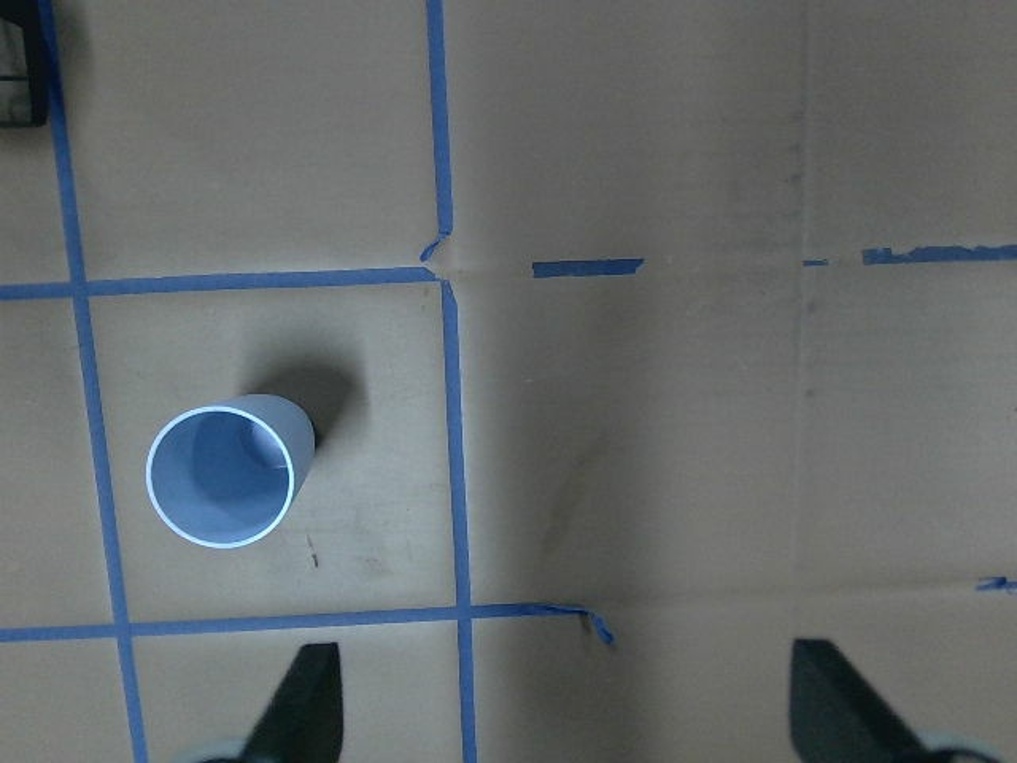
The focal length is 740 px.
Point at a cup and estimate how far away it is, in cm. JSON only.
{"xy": [228, 468], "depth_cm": 47.6}
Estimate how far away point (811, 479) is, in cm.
51.7
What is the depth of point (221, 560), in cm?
51.2
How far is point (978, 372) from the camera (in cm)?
50.9
